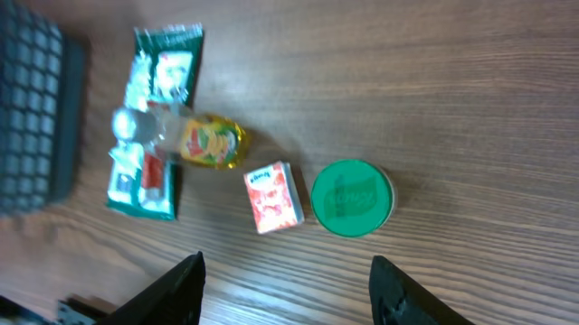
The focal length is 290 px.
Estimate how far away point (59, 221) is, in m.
0.56
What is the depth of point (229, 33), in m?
0.41
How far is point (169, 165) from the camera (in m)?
0.42
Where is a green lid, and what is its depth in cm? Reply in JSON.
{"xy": [353, 190], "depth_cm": 24.1}
